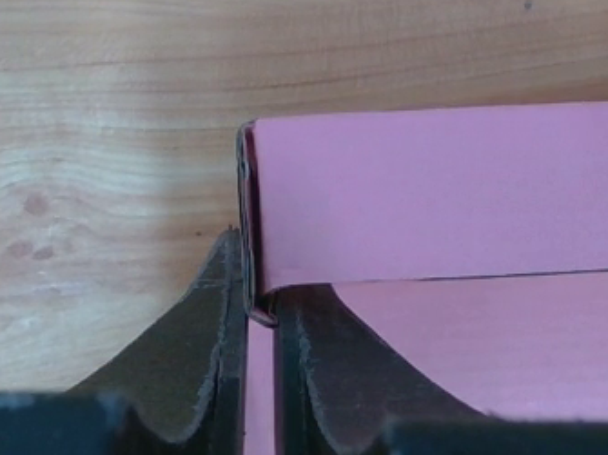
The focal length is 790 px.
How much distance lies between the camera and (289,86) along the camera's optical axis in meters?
0.179

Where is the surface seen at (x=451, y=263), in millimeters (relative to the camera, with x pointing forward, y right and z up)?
(102, 19, -4)

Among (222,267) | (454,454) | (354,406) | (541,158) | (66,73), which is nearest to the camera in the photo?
(454,454)

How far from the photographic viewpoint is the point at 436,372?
0.188m

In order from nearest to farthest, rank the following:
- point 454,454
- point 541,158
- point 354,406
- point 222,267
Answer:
1. point 454,454
2. point 354,406
3. point 541,158
4. point 222,267

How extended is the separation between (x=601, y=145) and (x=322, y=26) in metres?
0.089

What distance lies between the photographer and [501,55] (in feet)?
0.602

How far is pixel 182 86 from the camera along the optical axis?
17.6cm

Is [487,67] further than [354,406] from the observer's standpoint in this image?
Yes

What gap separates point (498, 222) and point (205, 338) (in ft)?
0.131

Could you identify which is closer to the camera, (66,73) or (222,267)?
(222,267)

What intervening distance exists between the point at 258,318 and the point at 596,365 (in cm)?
11.4

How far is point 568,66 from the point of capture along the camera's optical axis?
0.610 feet

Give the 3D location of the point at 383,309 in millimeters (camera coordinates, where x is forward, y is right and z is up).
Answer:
(184, 18, -18)

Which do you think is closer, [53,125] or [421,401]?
[421,401]

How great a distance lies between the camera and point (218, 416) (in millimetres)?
73

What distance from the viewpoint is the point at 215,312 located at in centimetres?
10.4

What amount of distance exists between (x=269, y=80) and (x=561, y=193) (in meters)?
0.091

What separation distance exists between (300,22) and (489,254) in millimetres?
93

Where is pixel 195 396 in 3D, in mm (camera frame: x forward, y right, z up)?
(77, -11, -16)

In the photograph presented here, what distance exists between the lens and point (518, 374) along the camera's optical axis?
19.0cm

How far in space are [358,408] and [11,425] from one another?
4.6 centimetres

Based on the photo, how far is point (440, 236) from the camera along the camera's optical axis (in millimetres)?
102
